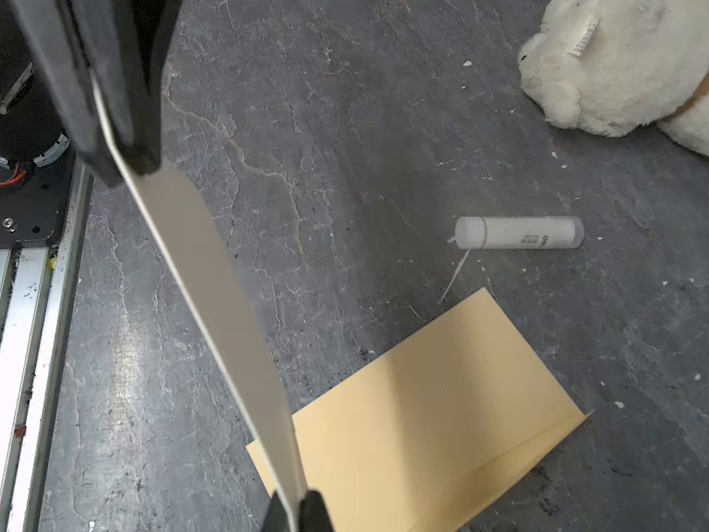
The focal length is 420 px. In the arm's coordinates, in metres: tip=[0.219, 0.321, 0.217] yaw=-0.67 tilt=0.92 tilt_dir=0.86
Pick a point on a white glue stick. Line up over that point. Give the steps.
White glue stick: pixel (546, 232)
Spot straight below the gripper: (294, 508)
Gap right in the image ≈ 0.215 m
Gap up in the image ≈ 0.176 m
Image right, in the arm's axes = (cos(yaw), sin(yaw)) = (cos(-0.67), sin(-0.67)) = (0.784, -0.621)
Image up, in the arm's axes = (-sin(yaw), cos(yaw)) = (0.621, 0.784)
Move = gap right * image right + gap up * image up = 0.215 * (0.784, -0.621) + 0.176 * (0.621, 0.784) = (0.278, 0.004) m
Target = tip + move = (0.219, 0.321) + (0.278, 0.004) = (0.497, 0.325) m
Distance to move = sqrt(0.278^2 + 0.004^2) = 0.278 m
Lined up before moving (within 0.02 m)? 0.278 >= 0.02, so no
